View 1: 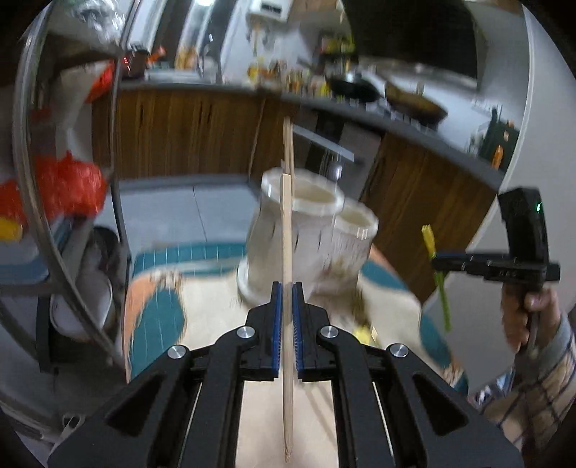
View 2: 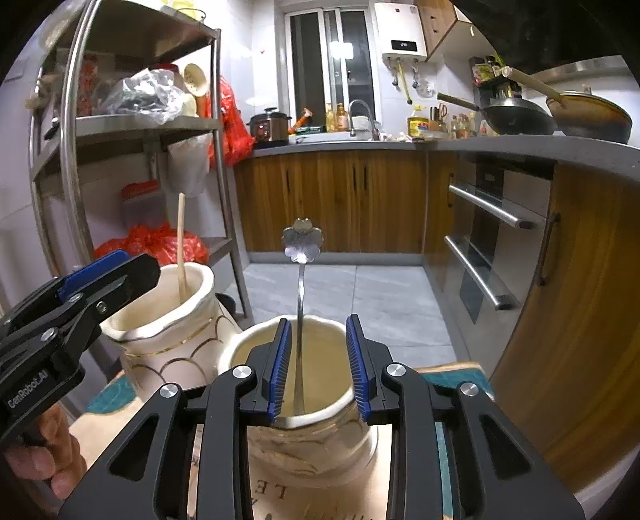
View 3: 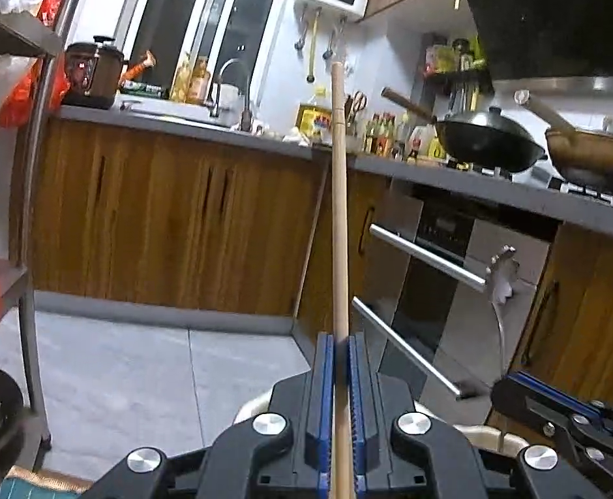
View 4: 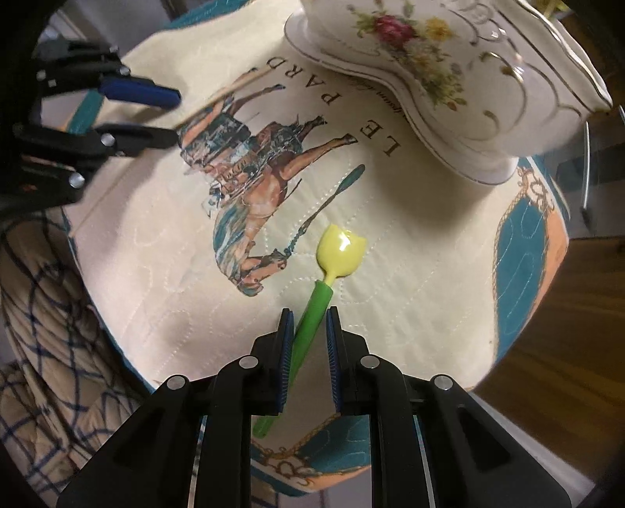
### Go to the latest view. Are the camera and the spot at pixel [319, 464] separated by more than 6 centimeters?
Yes.

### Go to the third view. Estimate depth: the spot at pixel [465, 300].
It's 75.7 centimeters away.

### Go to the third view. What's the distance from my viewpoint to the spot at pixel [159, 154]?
That's 134.8 centimeters.

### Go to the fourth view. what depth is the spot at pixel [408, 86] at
The depth is 10.2 centimeters.

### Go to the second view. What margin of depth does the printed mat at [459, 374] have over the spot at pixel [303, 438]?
Looks like 13.7 centimeters.

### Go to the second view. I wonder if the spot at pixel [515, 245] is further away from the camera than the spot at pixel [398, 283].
No.

